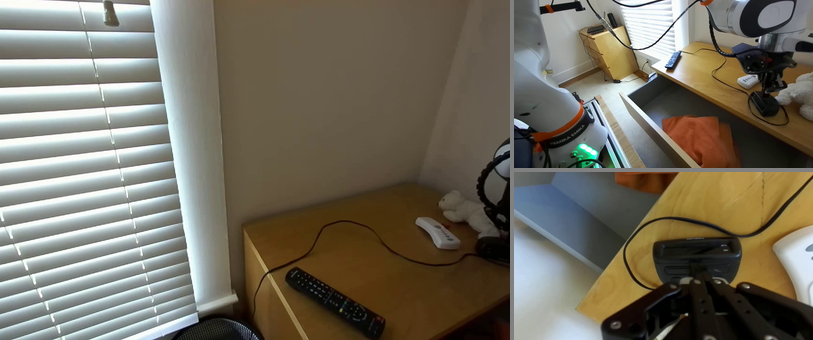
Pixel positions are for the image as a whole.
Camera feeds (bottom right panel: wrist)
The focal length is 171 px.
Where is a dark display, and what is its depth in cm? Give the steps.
Pixel: (696, 250)
Opposite edges: (663, 251), (730, 248)
Span in pixels = sqrt((730 - 663)**2 + (251 - 248)**2) = 67 px
Physical span ~ 7.6 cm
Distance = focal length * physical span / span in pixels = 171 * 7.6 / 67 = 19.4 cm
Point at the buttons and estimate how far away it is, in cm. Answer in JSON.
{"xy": [677, 270], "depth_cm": 19.3}
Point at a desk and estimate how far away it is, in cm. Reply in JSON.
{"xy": [719, 199], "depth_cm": 19.0}
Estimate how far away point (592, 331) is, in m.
0.335
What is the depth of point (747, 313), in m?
0.086
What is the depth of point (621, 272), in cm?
24.7
